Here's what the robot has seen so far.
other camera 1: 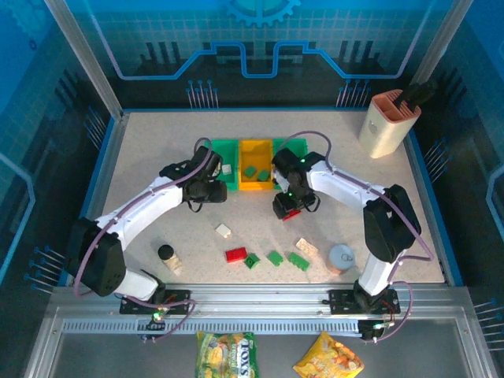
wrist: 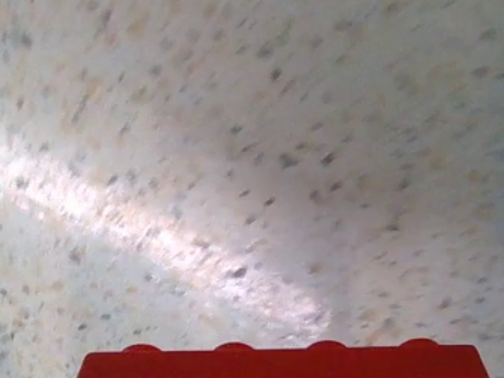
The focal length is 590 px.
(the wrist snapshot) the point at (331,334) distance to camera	161 millimetres.
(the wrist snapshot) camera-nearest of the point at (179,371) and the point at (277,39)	The point at (179,371).
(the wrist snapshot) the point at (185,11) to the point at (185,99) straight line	20 millimetres.
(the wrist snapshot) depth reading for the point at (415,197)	146 millimetres.
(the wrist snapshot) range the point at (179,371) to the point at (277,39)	81 millimetres.
